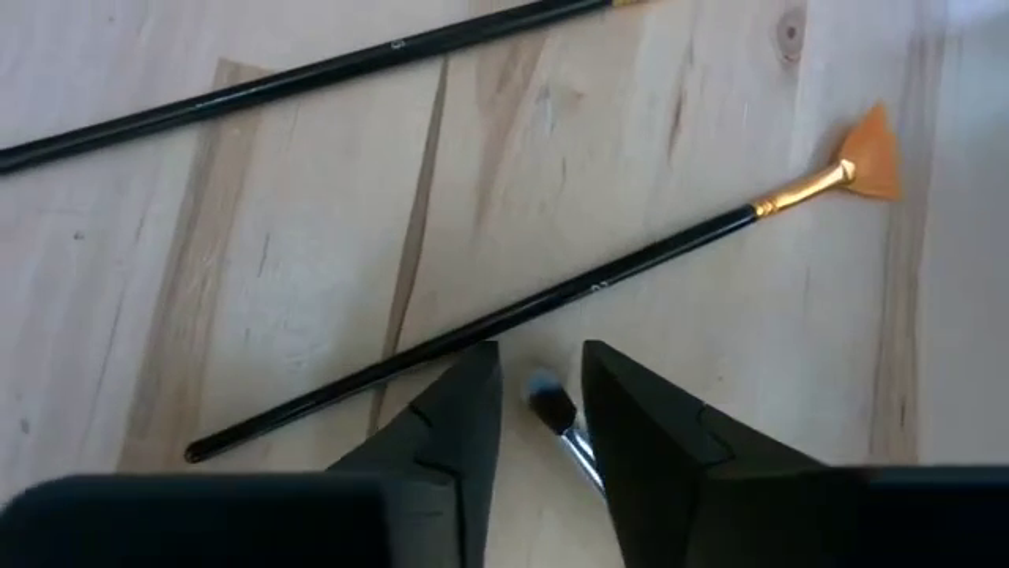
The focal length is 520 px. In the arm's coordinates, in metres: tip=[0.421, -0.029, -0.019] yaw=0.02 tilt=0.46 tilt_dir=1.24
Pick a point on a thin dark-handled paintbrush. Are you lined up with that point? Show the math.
Thin dark-handled paintbrush: pixel (860, 172)
Going straight down, the gripper lands at: (550, 366)
Gap right in the image ≈ 0.070 m
Gap up in the image ≈ 0.043 m
Image right, in the arm's axes = (cos(yaw), sin(yaw)) = (cos(0.02), sin(0.02)) = (1.000, 0.020)
Image up, in the arm's axes = (-sin(yaw), cos(yaw)) = (-0.020, 1.000)
Move = gap right × image right + gap up × image up = 0.070 × (1.000, 0.020) + 0.043 × (-0.020, 1.000) = (0.069, 0.044) m
Goal = tip + move = (0.421, -0.029) + (0.069, 0.044) = (0.490, 0.015) m
Length of the move = √(0.069² + 0.044²) = 0.082 m
Lined up (within 0.02 m)? 0.082 ≥ 0.02, so no
